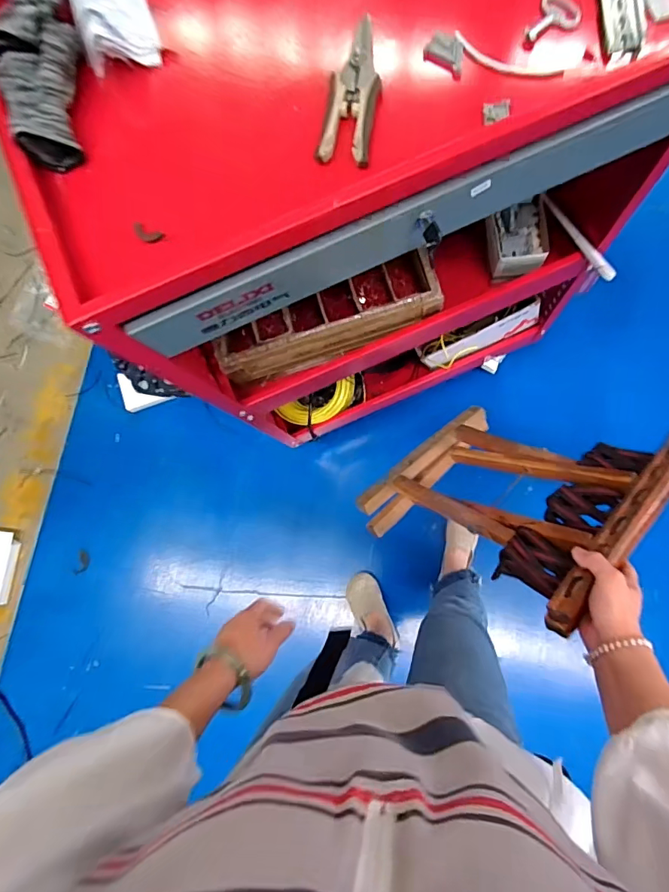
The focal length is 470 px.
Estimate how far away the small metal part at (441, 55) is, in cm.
47.9
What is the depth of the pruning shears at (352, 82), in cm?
47.1
